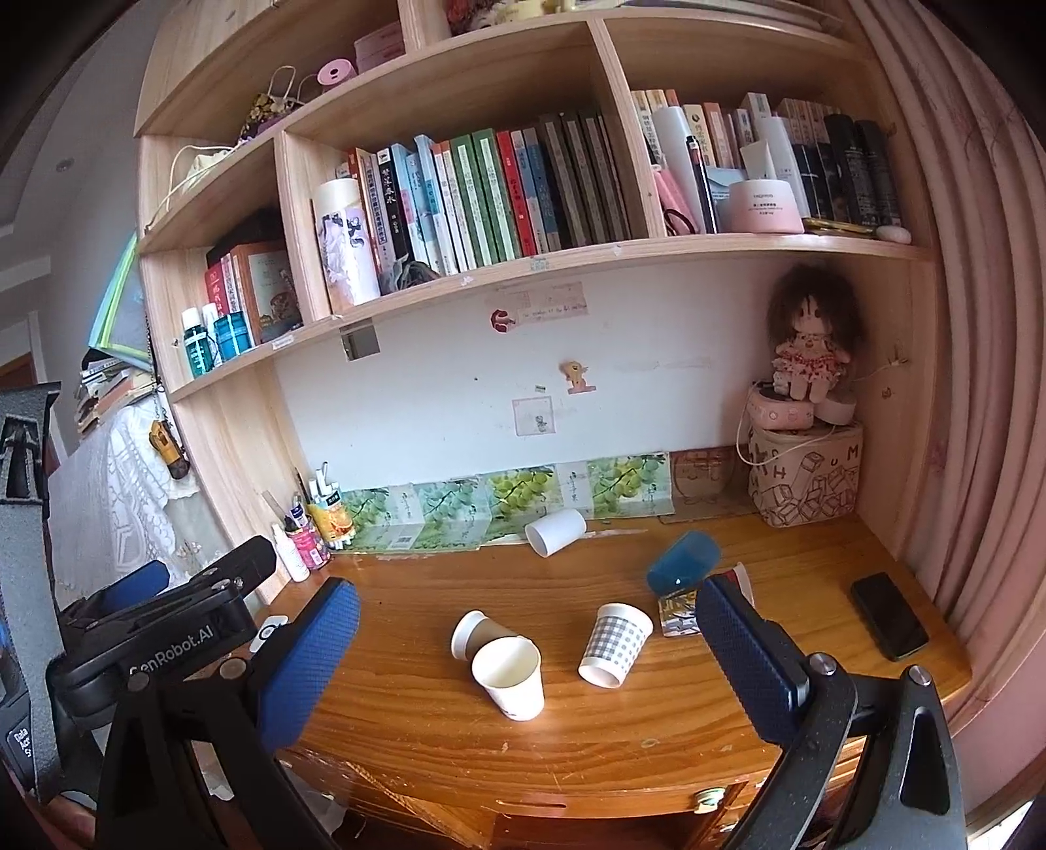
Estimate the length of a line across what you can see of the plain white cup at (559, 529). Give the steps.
Actual span: about 10.1 cm
Edge pixels: (530, 544), (583, 517)
Apparent span = sqrt((583 - 530)^2 + (544 - 517)^2) = 59 px
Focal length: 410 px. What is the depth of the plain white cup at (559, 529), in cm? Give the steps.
Distance = focal length * actual span / apparent span = 410 * 10.1 / 59 = 70.2 cm
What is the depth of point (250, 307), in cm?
54.9
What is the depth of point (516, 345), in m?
0.675
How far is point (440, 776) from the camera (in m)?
0.329
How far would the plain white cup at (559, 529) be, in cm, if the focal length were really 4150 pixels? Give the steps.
Distance = focal length * actual span / apparent span = 4150 * 10.1 / 59 = 710.4 cm
